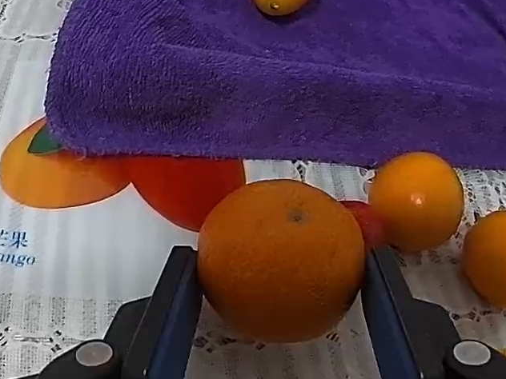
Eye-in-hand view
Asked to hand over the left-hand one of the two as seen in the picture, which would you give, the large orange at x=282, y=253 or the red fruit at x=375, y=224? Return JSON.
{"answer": "the large orange"}

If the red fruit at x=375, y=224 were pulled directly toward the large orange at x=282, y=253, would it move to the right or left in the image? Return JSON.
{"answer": "left"}

